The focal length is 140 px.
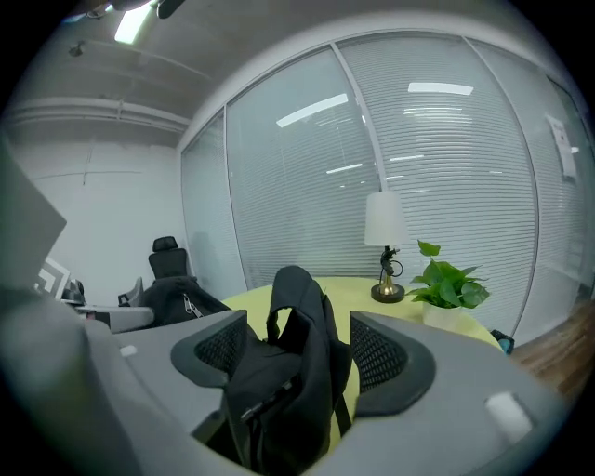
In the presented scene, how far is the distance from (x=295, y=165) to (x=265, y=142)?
0.332m

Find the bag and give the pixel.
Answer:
(297, 372)

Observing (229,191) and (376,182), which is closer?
(376,182)

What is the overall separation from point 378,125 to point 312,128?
0.382 meters

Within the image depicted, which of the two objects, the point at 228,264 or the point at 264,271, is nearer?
the point at 264,271

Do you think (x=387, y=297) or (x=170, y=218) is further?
(x=170, y=218)

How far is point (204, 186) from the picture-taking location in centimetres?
129.0

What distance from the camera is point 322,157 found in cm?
73.7

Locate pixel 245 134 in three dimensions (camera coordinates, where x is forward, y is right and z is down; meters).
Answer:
(0.954, -0.424, -0.856)

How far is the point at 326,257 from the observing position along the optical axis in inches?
31.98

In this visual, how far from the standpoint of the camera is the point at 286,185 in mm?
863

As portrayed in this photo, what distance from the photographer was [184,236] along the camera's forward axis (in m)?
1.640

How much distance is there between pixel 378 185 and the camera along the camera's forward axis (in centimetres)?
63.2

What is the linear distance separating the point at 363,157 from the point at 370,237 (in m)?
0.470

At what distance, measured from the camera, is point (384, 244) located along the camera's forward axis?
0.414 m

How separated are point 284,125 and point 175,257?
1.954 meters

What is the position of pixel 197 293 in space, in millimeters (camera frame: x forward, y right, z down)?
(228, -193, 105)

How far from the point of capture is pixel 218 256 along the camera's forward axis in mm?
1311
